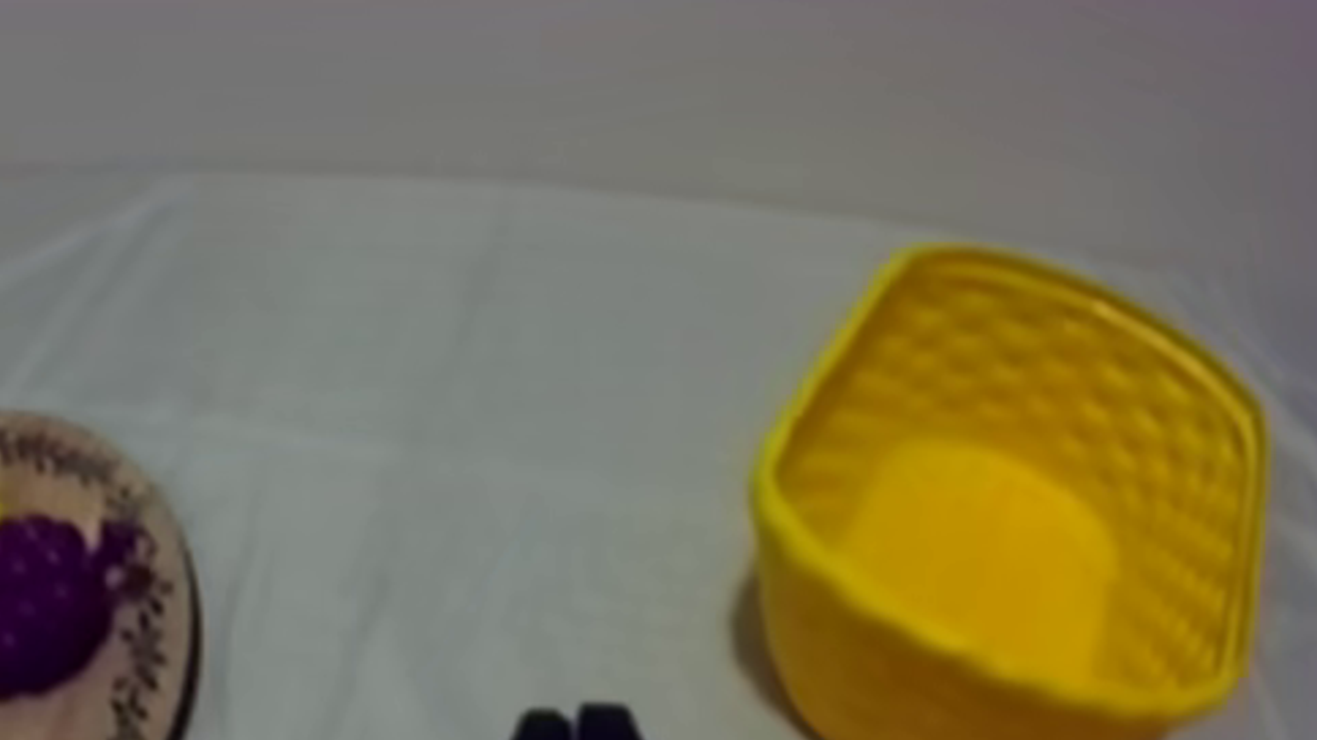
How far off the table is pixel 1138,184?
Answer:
2.1 inches
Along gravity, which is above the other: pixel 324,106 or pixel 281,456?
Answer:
Pixel 324,106
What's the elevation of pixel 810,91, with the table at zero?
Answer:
2.9 inches
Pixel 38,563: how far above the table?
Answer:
2.0 inches
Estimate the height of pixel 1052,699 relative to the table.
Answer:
3.8 inches
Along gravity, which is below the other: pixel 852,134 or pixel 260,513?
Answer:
Pixel 260,513
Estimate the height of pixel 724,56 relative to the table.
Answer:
3.5 inches
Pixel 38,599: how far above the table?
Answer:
1.8 inches
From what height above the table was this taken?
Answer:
13.7 inches
